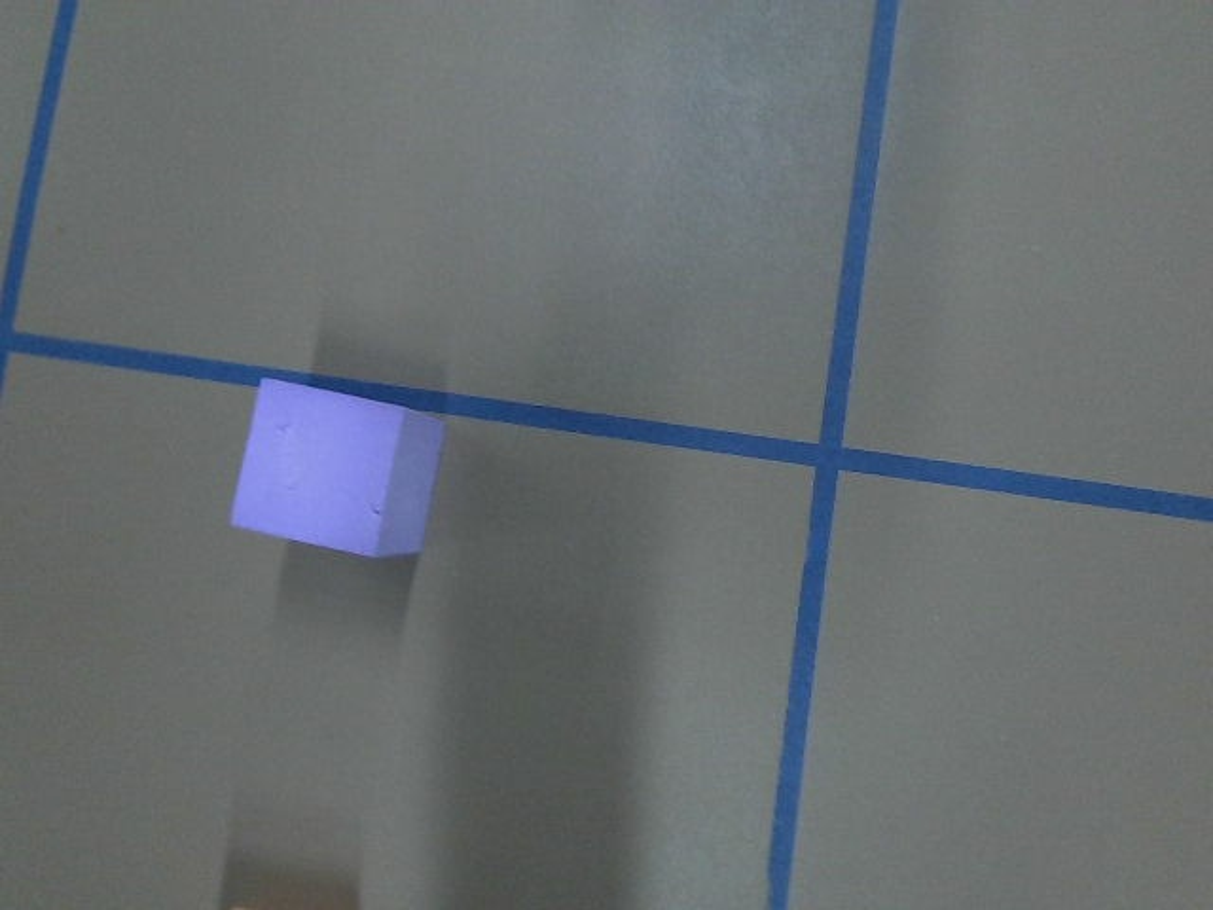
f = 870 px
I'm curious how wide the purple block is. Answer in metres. 0.079
